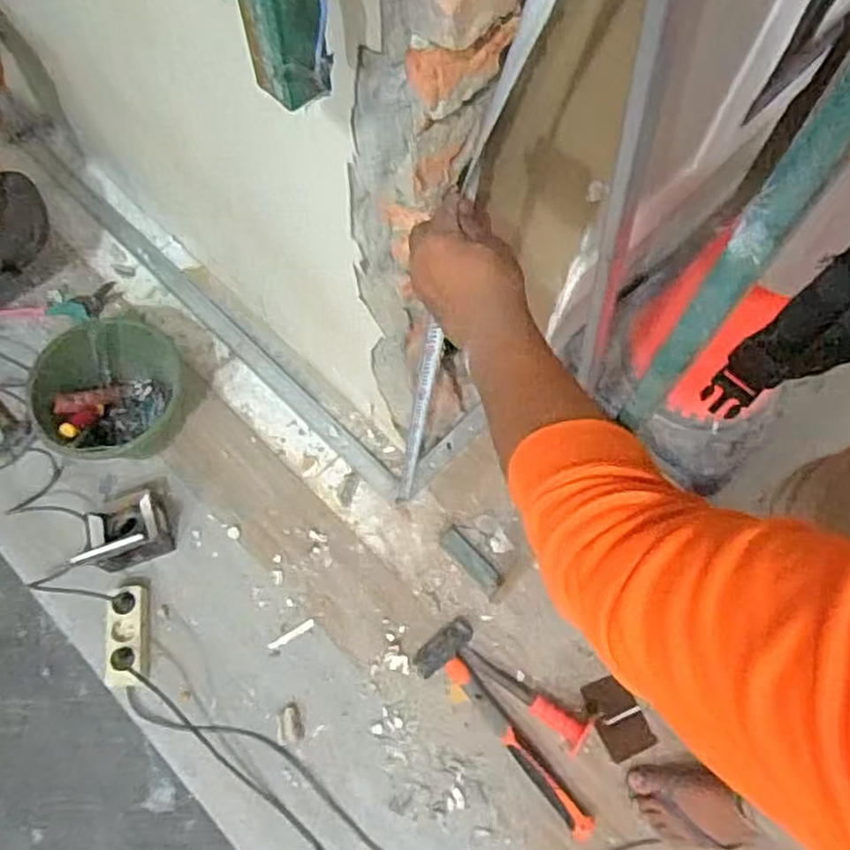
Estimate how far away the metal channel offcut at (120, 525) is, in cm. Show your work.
Edges: (66, 563), (171, 524)
Real size ≈ 18.3 cm
Apparent size = √((171 - 66)² + (563 - 524)²) = 112 px
Focal length ≈ 700 px
Depth = focal length · real size / apparent size = 700 · 18.3 / 112 = 114.4 cm
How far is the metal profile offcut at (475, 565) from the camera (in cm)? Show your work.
Edges: (442, 530), (499, 589)
Real size ≈ 14.2 cm
Apparent size = √((499 - 442)² + (589 - 530)²) = 82 px
Depth = focal length · real size / apparent size = 700 · 14.2 / 82 = 121.2 cm
